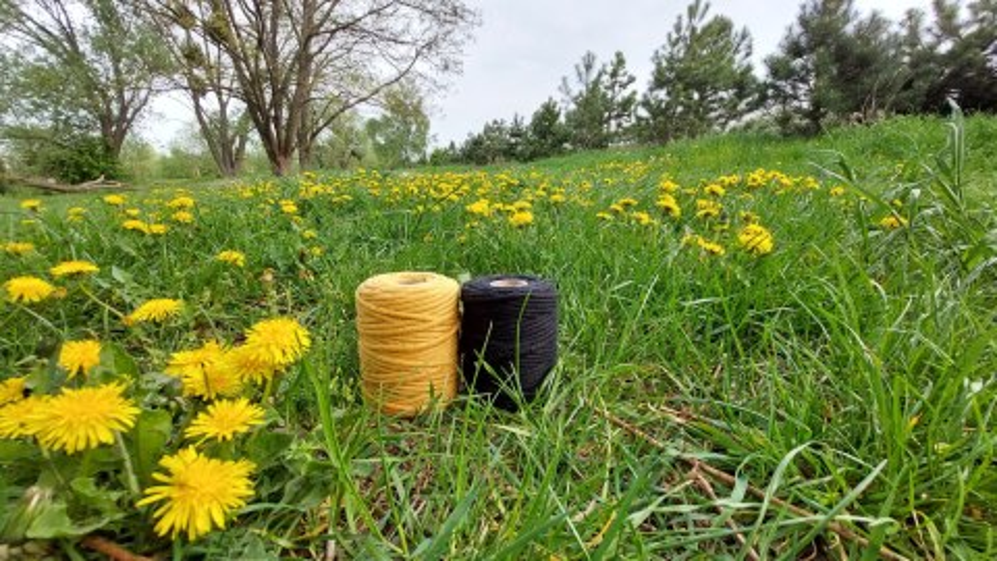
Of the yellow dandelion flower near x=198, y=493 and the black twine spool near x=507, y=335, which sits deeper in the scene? the black twine spool
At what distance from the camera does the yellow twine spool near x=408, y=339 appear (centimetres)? approx. 43.5 cm
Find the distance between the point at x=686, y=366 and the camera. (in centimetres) approx. 50.8 cm
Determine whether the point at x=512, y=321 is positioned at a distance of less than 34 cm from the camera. nope
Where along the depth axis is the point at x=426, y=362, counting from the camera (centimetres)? approx. 44.6 cm
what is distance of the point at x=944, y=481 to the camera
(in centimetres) approx. 33.9 cm
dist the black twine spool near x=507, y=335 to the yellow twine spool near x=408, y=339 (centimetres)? approx. 8.0 cm
